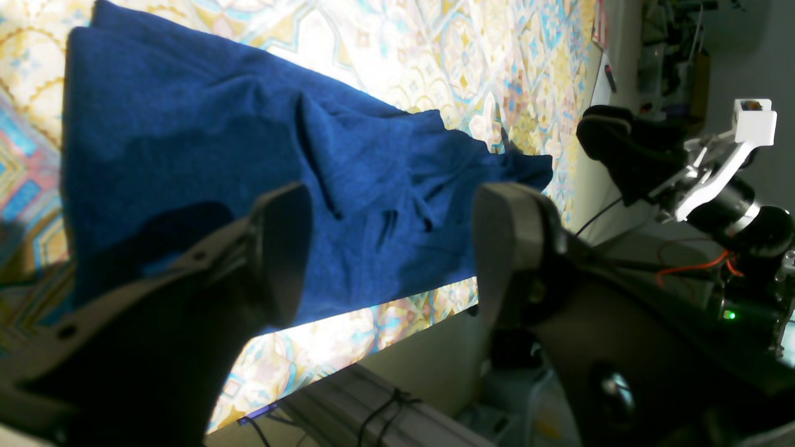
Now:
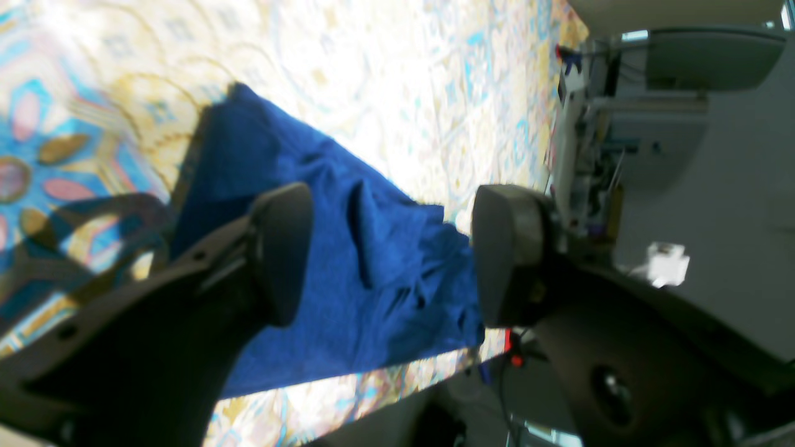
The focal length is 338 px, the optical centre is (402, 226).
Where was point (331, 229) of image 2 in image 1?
[275, 158]
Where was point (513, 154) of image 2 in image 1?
[543, 34]
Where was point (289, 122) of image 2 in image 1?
[187, 38]
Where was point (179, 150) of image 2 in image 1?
[55, 99]
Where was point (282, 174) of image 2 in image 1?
[177, 99]
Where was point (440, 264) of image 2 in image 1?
[449, 178]
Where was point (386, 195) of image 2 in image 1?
[356, 109]
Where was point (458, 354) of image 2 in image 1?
hidden
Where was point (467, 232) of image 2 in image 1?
[485, 138]
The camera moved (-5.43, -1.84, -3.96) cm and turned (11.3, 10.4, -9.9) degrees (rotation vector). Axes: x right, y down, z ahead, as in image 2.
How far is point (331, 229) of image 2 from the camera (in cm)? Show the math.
In image 1: (275, 158)
Lens distortion: small
Corrected for the turn = (275, 158) rotated by (-11.3, -10.4, 9.9) degrees = (213, 195)
Disparity in x = 213 − 331 = -118 px
Pixels from centre = 213 − 402 = -189 px
Depth = (focal length × move right − pixels from centre × move ahead) / disparity = (338 × (-5.43) − (-189) × (-3.96)) / (-118) = (-1835.34 − 748.44) / (-118) = -2583.78 / (-118) = 21.9 cm
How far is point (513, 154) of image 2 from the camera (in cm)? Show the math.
In image 1: (543, 34)
Lens distortion: small
Corrected for the turn = (543, 34) rotated by (-11.3, -10.4, 9.9) degrees = (489, 140)
Disparity in x = 489 − 513 = -24 px
Pixels from centre = 489 − 402 = 87 px
Depth = (focal length × move right − pixels from centre × move ahead) / disparity = (338 × (-5.43) − 87 × (-3.96)) / (-24) = (-1835.34 − (-344.52)) / (-24) = -1490.82 / (-24) = 62.1 cm
